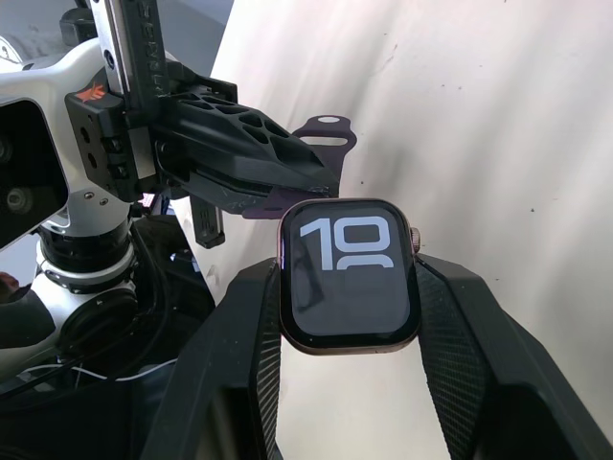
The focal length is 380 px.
[request] Hey, which is nearer the camera, the surface at (339, 345) or the surface at (531, 110)?
[reply] surface at (339, 345)
[request] How far off is the surface at (451, 352) from whoever took this picture, in centimeters? Just the number.
[reply] 7.1
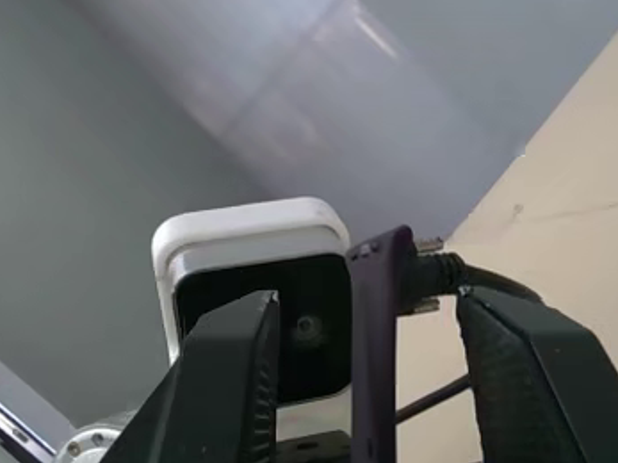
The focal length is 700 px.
[request] Hey, which is nearer the camera, the surface at (173, 415) or the surface at (319, 431)?
[reply] surface at (173, 415)
[request] How far off is the surface at (504, 351) from whoever took this picture, in centimeters? Just the number.
[reply] 7.8
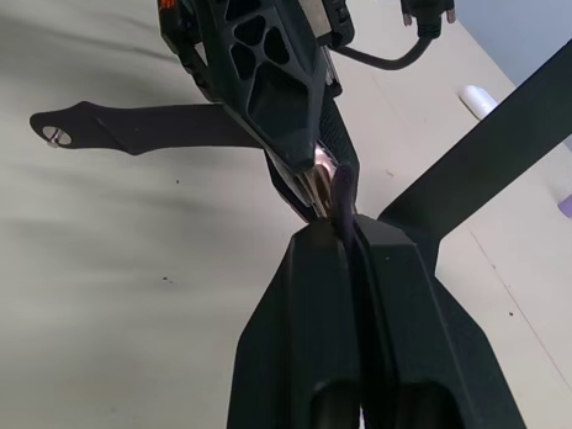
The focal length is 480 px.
[request] Hey, which is nearer the camera, the surface at (481, 338) or the surface at (169, 269)?
[reply] surface at (481, 338)
[request] How far off is the surface at (253, 27) from whoever took this picture, in centimeters? Just the number.
[reply] 11.8
